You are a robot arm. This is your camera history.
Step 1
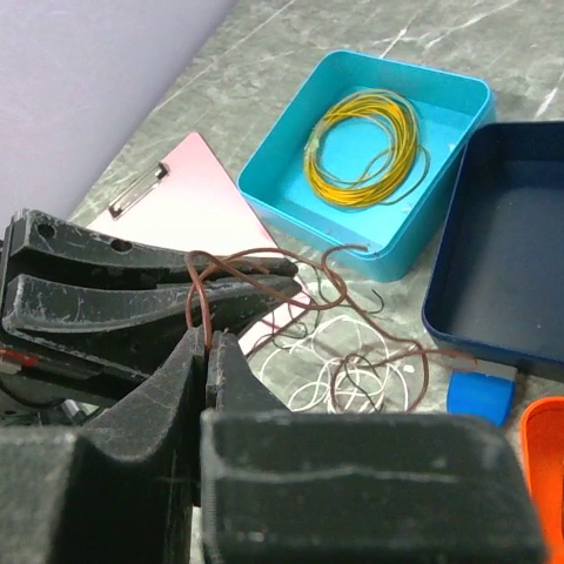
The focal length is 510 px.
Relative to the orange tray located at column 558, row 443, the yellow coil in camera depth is farther.
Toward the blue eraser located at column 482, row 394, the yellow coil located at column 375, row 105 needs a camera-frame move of 1.4 in right, 10.4 in down and 6.2 in back.
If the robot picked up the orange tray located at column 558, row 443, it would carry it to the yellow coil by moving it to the left in the frame.
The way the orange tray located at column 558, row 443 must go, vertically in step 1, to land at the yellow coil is up.
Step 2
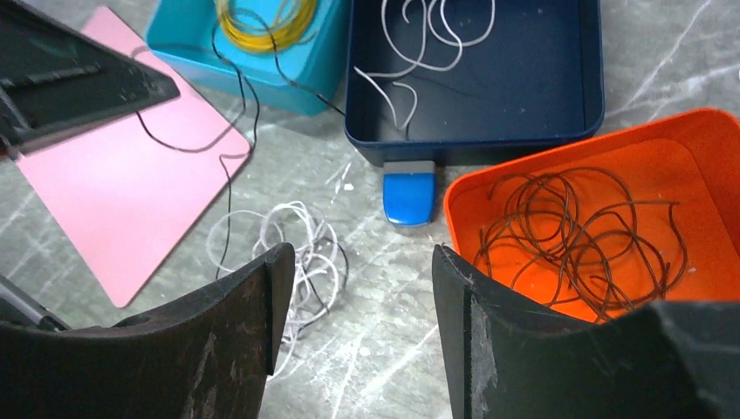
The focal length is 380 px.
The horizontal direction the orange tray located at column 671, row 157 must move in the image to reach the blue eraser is left.
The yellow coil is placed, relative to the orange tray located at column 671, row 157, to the left in this shot.
